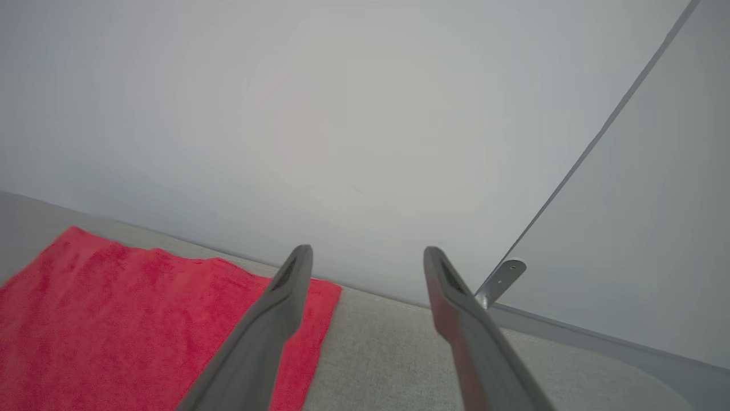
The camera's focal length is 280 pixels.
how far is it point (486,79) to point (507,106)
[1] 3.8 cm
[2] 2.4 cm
1
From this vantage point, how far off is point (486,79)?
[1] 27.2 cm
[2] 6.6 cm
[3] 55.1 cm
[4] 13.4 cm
1
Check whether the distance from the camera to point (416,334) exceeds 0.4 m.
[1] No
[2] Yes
1
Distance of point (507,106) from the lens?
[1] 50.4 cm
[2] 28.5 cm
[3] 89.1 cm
2
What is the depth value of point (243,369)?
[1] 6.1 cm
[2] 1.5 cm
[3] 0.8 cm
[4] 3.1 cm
1
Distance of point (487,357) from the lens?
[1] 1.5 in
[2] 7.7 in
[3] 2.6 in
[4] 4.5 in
3
